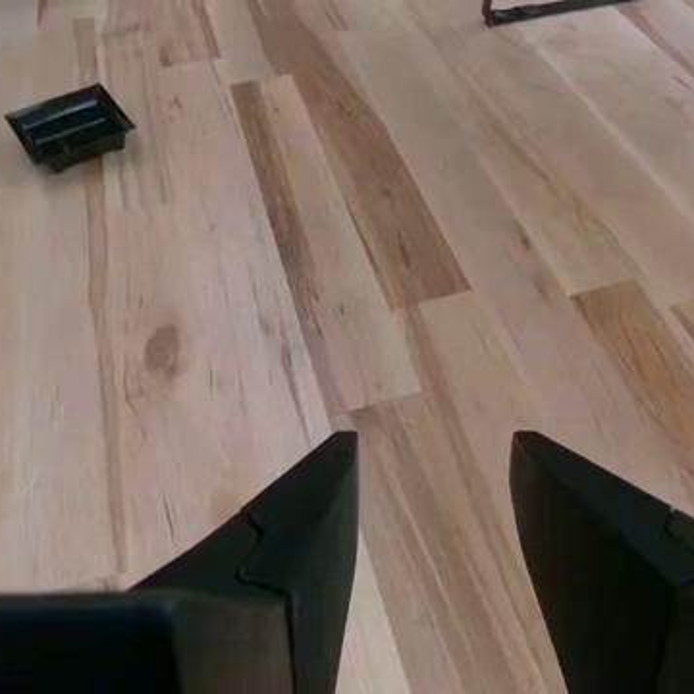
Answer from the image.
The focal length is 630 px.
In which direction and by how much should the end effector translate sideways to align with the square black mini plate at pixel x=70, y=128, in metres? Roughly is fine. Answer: 0.21 m left.
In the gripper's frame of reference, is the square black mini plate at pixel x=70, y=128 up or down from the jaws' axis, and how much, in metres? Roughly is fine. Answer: 0.05 m up.
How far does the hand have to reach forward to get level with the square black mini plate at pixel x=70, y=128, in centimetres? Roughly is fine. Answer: 31 cm.
